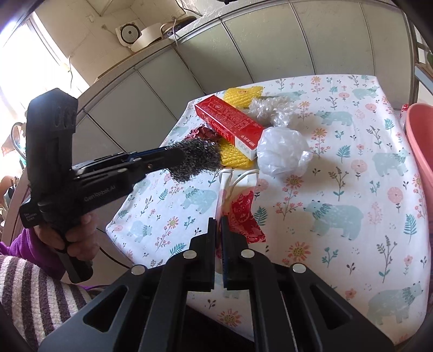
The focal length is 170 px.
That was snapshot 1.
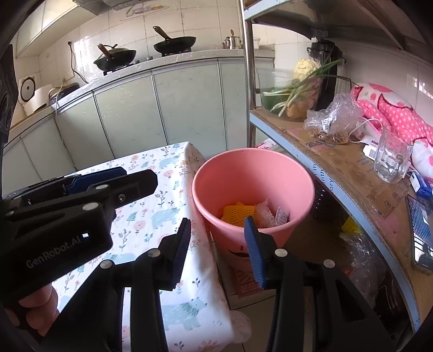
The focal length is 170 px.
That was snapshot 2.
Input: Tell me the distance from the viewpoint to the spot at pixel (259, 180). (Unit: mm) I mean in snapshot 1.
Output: 208
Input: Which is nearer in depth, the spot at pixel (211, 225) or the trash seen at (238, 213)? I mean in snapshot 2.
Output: spot at pixel (211, 225)
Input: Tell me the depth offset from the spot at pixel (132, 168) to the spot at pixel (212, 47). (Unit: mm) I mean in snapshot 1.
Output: 649
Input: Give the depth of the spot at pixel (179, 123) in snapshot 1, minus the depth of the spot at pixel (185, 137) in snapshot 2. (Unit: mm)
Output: -631
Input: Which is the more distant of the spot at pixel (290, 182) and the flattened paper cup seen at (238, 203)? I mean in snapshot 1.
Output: spot at pixel (290, 182)
